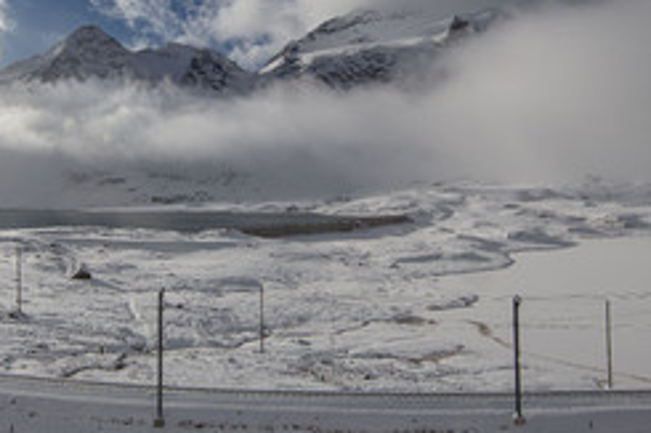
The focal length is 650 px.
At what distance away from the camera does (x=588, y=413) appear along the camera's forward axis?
3166cm

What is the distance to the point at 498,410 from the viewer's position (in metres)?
31.9

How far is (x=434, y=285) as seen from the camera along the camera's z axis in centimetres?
8116

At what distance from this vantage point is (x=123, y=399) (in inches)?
1171

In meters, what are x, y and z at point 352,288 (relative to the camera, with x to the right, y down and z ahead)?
(2.28, 8.51, 77.34)

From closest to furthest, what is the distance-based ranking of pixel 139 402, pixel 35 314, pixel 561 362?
1. pixel 139 402
2. pixel 561 362
3. pixel 35 314

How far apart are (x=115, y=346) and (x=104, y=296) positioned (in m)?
23.9

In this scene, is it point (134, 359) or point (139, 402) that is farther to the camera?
point (134, 359)

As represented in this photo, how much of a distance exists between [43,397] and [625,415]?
85.7ft

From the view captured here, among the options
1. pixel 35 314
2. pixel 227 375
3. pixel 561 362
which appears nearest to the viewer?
pixel 227 375

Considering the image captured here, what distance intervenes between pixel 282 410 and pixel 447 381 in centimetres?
1371

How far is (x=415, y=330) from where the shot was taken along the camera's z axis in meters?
55.5

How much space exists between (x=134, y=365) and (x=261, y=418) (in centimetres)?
1475

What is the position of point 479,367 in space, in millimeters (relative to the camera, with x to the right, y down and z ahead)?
(9037, 9502, 43186)

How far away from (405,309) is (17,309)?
36.5 metres

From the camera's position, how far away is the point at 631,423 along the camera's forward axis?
103ft

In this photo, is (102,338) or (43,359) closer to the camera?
(43,359)

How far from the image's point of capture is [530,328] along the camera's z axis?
5785 centimetres

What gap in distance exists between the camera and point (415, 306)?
6714 centimetres

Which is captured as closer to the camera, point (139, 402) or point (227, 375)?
point (139, 402)

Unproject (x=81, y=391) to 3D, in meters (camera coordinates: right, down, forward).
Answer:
(-12.07, 8.67, 30.55)

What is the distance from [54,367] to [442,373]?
945 inches

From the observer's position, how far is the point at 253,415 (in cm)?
2896
